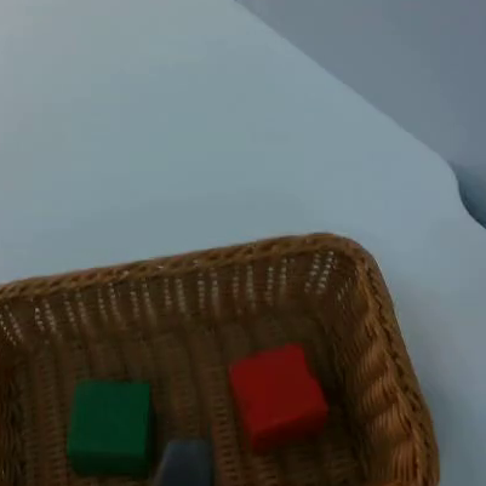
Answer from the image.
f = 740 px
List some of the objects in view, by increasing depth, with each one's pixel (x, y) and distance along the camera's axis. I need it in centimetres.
- green cube: [110, 433]; 45.3 cm
- red cube: [280, 401]; 45.7 cm

